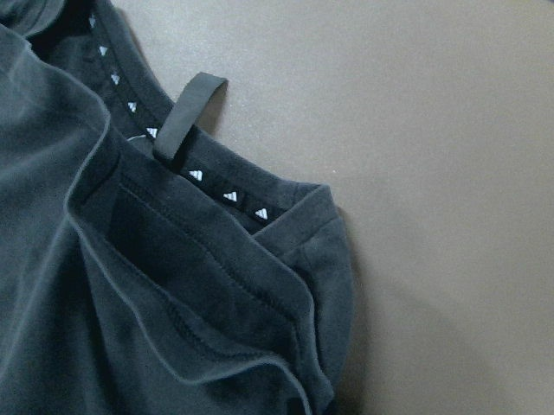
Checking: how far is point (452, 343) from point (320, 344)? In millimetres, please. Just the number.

55

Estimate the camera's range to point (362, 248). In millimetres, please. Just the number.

180

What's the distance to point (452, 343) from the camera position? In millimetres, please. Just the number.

167

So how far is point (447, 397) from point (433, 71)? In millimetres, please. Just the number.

145

